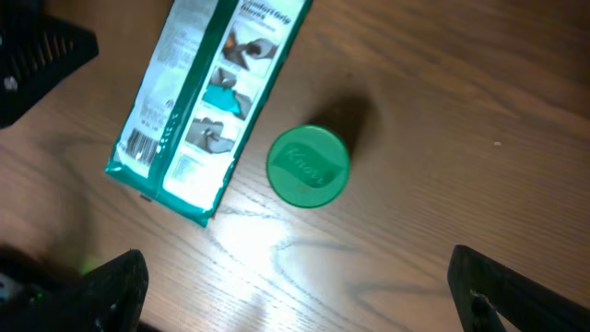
(1) Vector, fingertips to the barcode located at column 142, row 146, camera axes x right, y up, z forward, centimeters.
Solution: (-16.5, 5.5, 23.4)
